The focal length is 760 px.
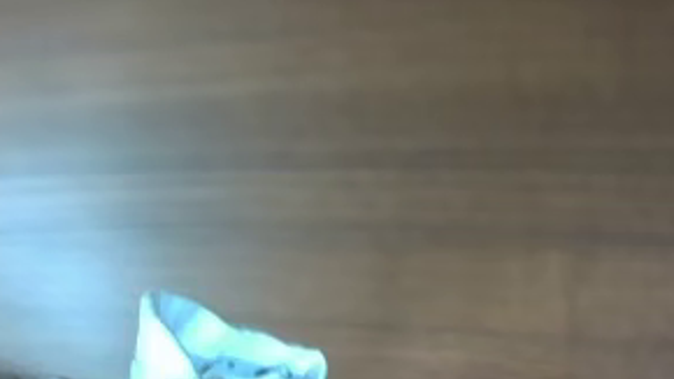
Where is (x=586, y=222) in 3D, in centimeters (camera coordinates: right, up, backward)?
(14.4, -1.8, -45.6)

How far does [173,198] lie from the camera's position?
1.693 feet

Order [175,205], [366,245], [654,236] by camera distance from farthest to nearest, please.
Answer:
[175,205] > [366,245] > [654,236]

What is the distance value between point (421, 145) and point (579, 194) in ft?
0.319

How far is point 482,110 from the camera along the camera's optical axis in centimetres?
48.0

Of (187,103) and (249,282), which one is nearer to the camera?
(249,282)

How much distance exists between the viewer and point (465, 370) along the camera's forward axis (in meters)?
0.456

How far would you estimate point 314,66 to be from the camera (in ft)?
1.672

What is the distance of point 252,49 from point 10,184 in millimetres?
211

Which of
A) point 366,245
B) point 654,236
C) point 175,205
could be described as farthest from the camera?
point 175,205

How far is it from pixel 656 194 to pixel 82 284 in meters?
0.373

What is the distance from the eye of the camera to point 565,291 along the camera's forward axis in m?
0.451

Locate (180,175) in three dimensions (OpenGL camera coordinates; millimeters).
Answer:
(-110, 10, -519)

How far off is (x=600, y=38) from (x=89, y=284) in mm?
373

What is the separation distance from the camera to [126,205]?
0.524 meters

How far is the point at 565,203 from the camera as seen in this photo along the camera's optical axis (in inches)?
18.11

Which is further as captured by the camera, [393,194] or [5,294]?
[5,294]

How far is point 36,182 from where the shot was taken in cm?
54.3

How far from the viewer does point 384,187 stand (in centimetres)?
48.5

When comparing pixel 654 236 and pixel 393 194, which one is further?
pixel 393 194

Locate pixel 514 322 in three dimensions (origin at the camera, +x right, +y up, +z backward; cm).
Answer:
(10.2, -7.6, -45.5)

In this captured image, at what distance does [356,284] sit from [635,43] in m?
0.223

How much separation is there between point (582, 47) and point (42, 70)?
1.268 feet
